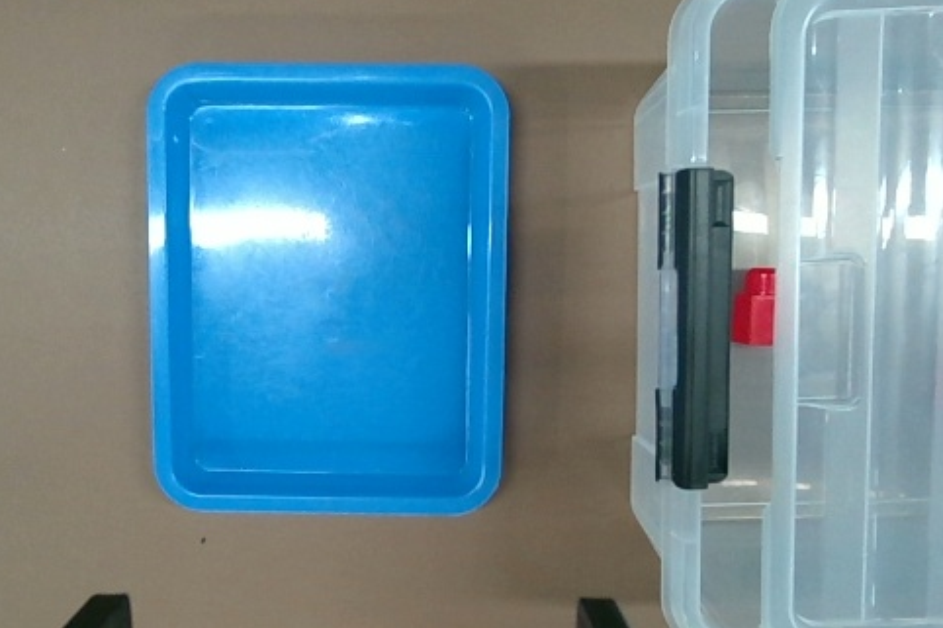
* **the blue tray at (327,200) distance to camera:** 0.580 metres.
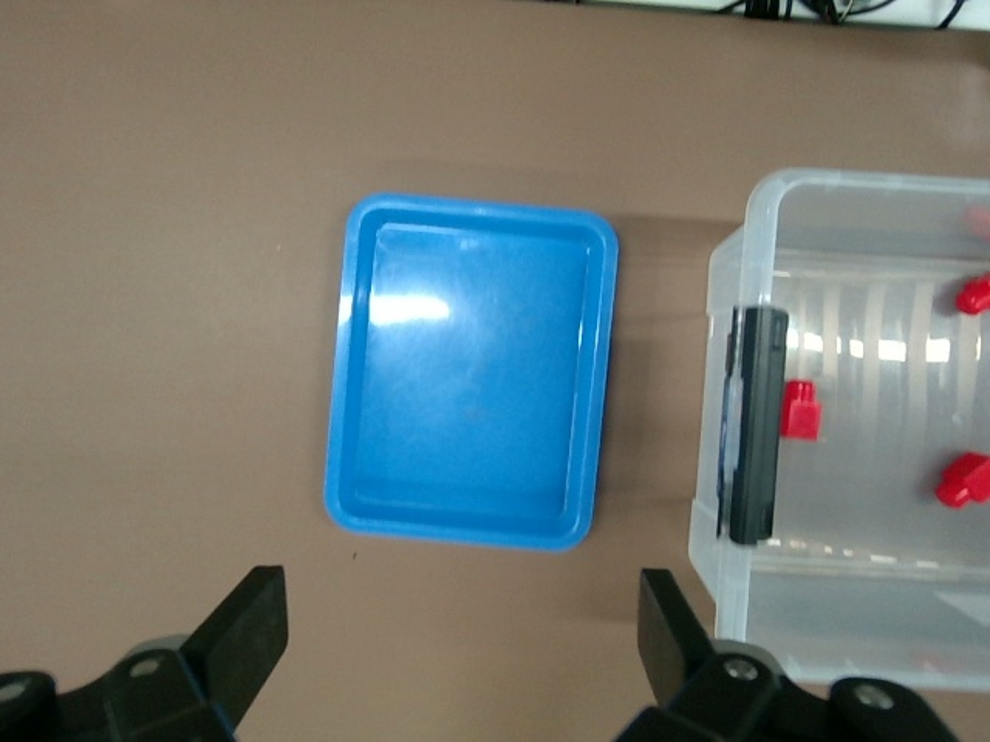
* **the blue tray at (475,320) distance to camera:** 0.607 metres.
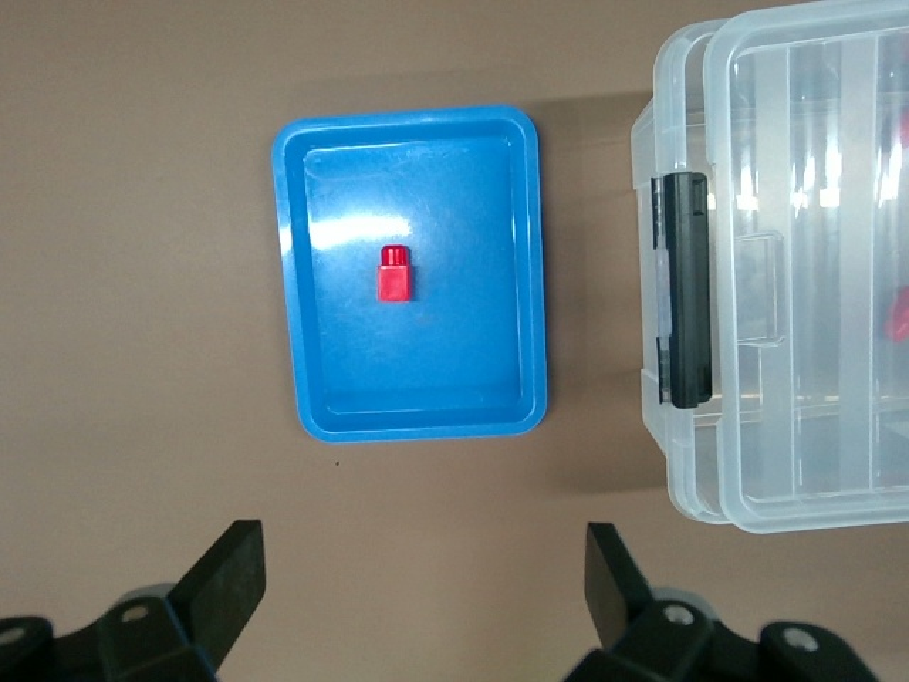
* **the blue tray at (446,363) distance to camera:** 0.600 metres.
